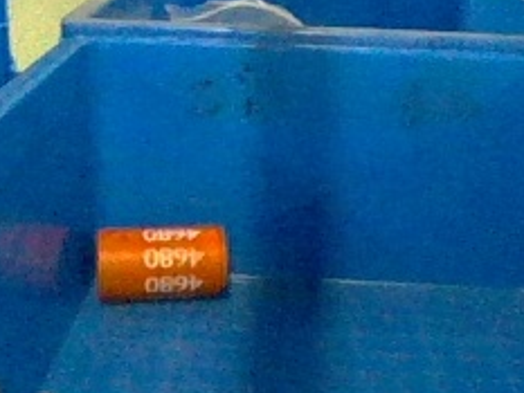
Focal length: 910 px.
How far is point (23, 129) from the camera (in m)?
0.423
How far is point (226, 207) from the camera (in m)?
0.583
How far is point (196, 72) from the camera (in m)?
0.554
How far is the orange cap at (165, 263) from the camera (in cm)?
54.9
